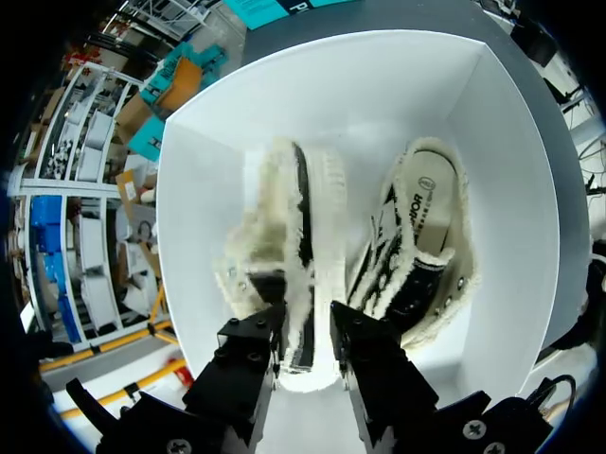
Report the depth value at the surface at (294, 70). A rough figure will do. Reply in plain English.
Relative to the camera, the surface at (294, 70) sits at a depth of 12 centimeters.
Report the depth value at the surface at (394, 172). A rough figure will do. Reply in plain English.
Relative to the camera, the surface at (394, 172) sits at a depth of 17 centimeters.
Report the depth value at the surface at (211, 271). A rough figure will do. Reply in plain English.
Relative to the camera, the surface at (211, 271) sits at a depth of 20 centimeters.
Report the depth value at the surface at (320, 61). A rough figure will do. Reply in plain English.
Relative to the camera, the surface at (320, 61) sits at a depth of 11 centimeters.
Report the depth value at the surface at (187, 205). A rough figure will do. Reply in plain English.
Relative to the camera, the surface at (187, 205) sits at a depth of 17 centimeters.
